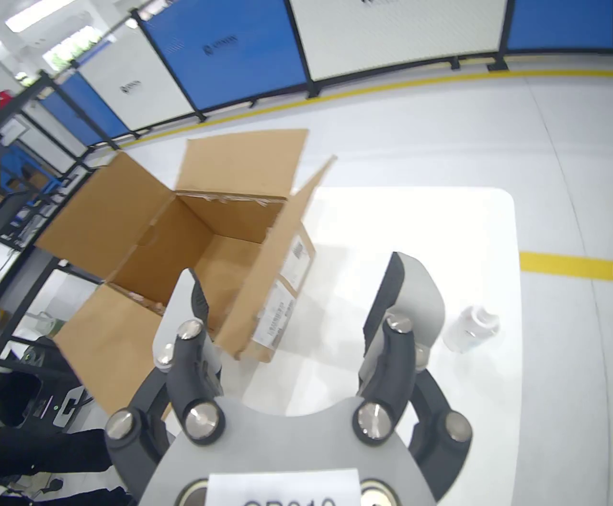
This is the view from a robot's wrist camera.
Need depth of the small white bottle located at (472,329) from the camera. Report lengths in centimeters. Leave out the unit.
25.4
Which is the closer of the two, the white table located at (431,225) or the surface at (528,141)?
white table located at (431,225)
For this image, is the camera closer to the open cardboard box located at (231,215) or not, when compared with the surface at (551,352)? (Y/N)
Y
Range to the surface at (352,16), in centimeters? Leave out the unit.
161.7
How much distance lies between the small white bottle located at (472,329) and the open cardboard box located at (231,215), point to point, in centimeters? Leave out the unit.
44.2
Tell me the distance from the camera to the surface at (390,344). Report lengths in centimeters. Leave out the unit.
7.4
